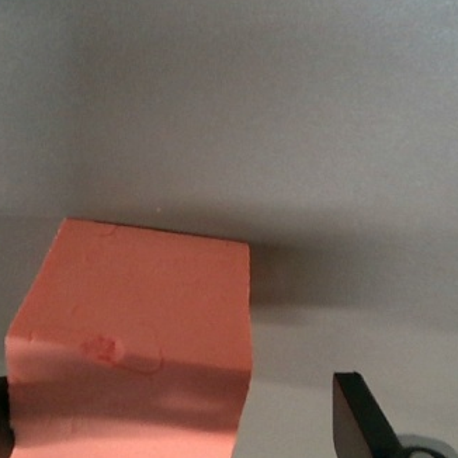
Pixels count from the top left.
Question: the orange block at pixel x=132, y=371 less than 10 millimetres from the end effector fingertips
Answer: no

